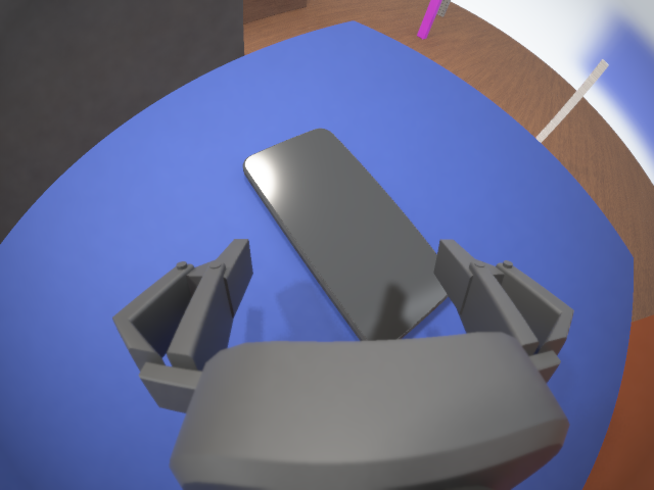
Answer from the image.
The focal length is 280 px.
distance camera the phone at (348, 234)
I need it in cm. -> 17.0 centimeters
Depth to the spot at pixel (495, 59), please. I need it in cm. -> 185.9 centimeters
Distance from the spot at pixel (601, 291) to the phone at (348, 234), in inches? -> 11.6 inches
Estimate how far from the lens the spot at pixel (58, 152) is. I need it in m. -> 0.331 meters
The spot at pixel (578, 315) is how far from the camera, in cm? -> 18.2 centimeters
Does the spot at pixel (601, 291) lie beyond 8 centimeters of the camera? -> yes
